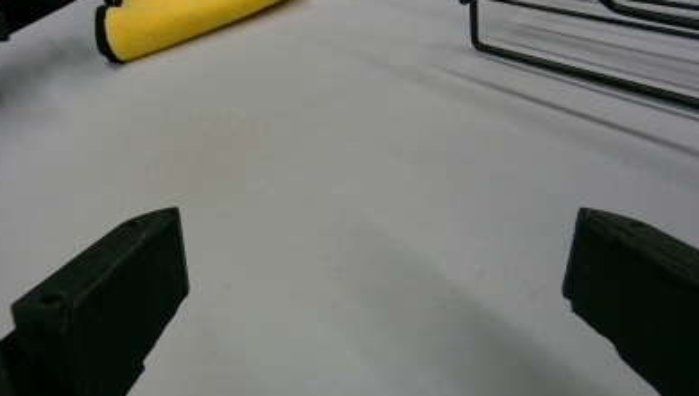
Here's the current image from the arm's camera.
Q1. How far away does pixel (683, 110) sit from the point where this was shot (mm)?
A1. 175 mm

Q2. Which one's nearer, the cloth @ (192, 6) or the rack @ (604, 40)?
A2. The rack

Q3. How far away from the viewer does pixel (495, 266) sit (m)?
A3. 0.152 m

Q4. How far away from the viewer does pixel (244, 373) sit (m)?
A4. 0.148 m

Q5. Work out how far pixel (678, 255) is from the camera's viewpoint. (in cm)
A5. 6.6 cm

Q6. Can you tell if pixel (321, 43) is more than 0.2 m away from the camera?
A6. Yes

